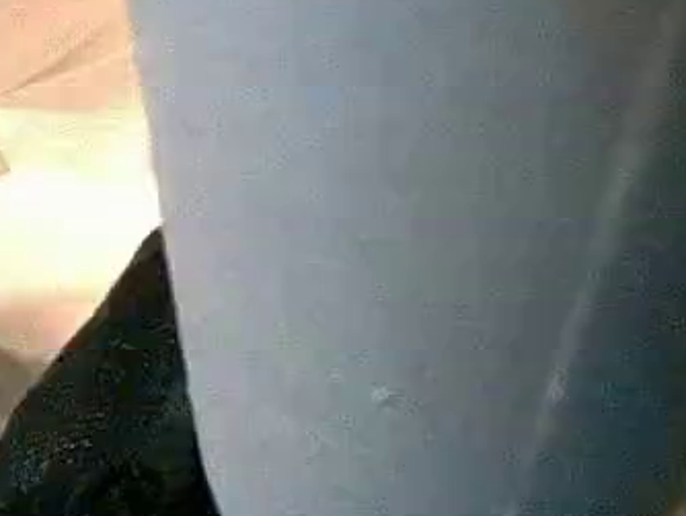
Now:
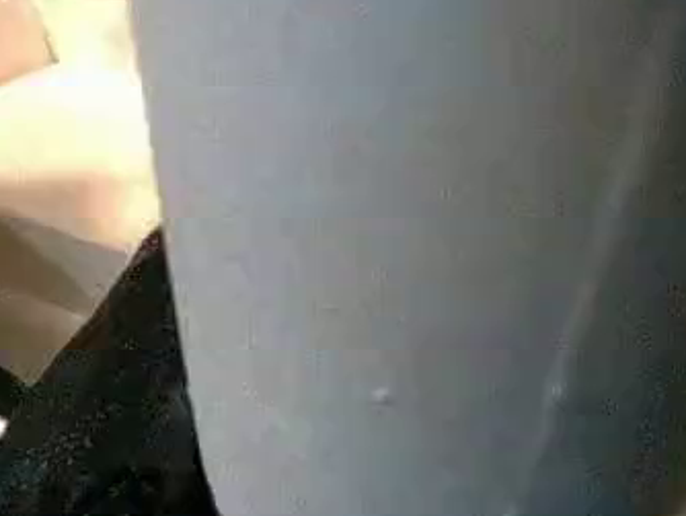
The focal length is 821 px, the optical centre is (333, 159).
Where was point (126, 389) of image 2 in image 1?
on the gripper
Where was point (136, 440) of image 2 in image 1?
on the gripper
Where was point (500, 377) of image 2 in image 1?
moved
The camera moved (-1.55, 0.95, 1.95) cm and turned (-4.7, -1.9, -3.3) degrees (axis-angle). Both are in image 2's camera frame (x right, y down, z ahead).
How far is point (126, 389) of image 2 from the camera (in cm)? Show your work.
Match in image 1: it moves with the camera, so can't triangulate
Depth ≈ 7.6 cm
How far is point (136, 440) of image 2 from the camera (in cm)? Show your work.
Match in image 1: it moves with the camera, so can't triangulate
Depth ≈ 7.2 cm
